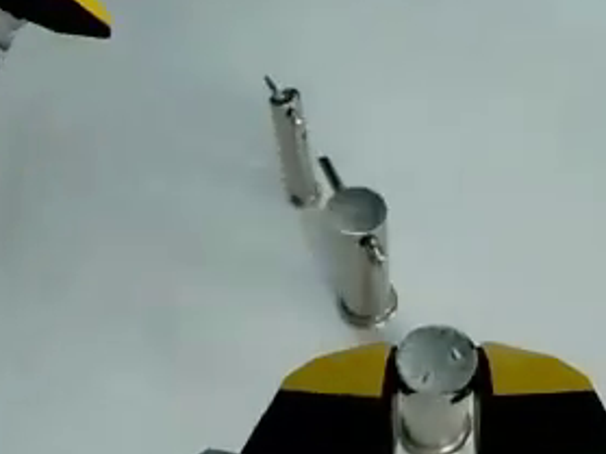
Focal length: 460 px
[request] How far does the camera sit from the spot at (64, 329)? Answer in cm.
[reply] 20.4
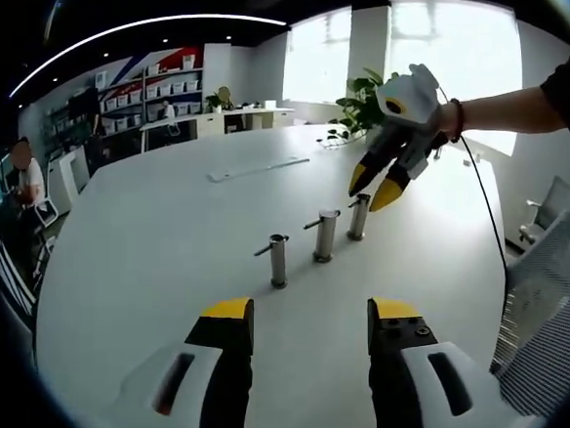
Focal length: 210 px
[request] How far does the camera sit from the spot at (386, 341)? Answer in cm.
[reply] 6.3
